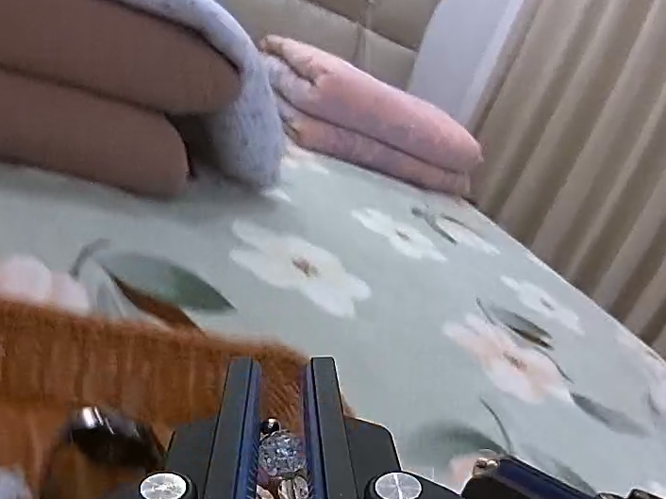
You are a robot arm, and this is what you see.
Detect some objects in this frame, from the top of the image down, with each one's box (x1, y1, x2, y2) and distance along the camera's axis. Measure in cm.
pink folded blanket: [260, 36, 482, 174], 139.5 cm
pink folded blanket: [276, 92, 469, 197], 144.0 cm

